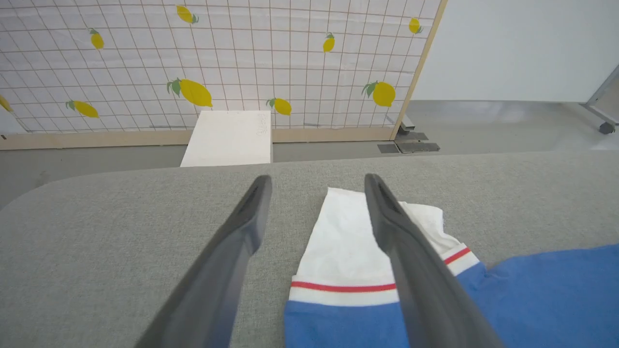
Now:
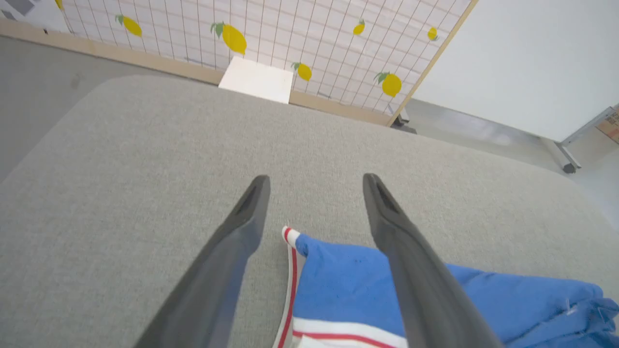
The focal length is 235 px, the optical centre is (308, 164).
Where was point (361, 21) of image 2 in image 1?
[329, 35]
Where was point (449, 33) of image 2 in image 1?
[434, 19]
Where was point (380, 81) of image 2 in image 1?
[369, 93]
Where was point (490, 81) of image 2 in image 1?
[491, 60]
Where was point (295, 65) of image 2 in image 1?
[270, 101]
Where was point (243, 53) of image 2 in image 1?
[209, 105]
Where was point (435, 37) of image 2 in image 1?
[419, 29]
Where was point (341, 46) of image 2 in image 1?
[314, 68]
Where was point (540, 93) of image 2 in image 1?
[550, 56]
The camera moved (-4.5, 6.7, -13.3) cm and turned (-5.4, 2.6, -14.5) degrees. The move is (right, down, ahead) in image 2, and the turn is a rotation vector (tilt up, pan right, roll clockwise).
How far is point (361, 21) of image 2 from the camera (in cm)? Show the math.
Same point in image 1: (329, 35)
Lens distortion: small
Without the rotation = (329, 35) rotated by (5.4, -2.6, 14.5) degrees = (355, 14)
Parallax in y = 14 − 21 = -7 px, too small to triangulate
Depth by eye ≈ 73.9 cm
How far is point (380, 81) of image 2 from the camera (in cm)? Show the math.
Same point in image 1: (369, 93)
Lens distortion: small
Without the rotation = (369, 93) rotated by (5.4, -2.6, 14.5) degrees = (378, 86)
Parallax in y = 86 − 81 = 5 px, too small to triangulate
Depth by eye ≈ 89.9 cm
